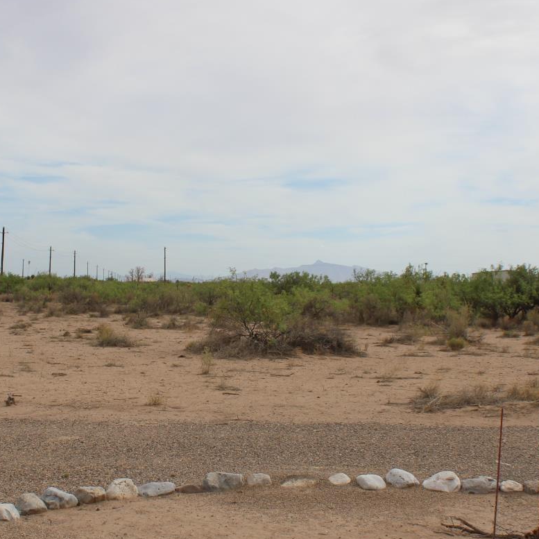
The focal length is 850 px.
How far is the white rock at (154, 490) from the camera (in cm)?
786.3
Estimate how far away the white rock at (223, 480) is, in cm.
808.6
